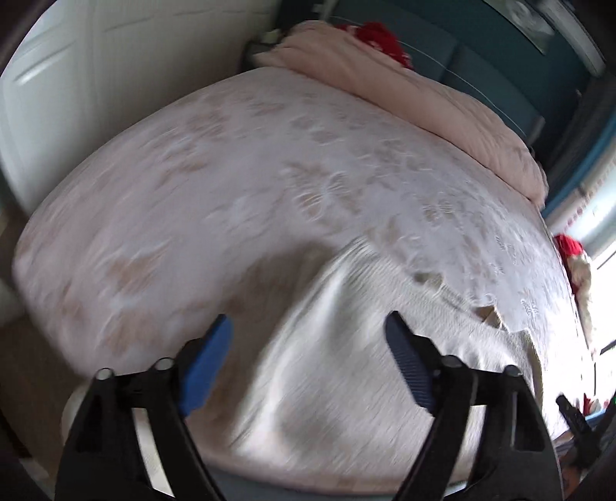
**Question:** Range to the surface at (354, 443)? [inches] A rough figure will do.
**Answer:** 7

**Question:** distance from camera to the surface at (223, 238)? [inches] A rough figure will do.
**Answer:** 10

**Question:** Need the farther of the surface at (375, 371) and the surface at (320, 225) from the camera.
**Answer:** surface at (320, 225)

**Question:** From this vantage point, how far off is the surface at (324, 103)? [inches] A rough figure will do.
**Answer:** 22

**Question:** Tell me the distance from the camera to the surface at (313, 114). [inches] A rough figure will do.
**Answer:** 20

